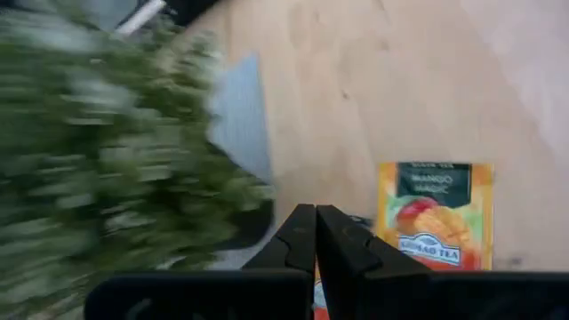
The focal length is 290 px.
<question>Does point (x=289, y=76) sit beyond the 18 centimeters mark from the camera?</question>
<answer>yep</answer>
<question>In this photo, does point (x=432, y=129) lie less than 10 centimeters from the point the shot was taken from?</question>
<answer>nope</answer>
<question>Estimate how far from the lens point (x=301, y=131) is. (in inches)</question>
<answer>10.5 inches</answer>
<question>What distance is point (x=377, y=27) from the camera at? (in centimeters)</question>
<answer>25.8 centimeters</answer>
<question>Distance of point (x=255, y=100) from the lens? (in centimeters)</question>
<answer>31.8 centimeters</answer>
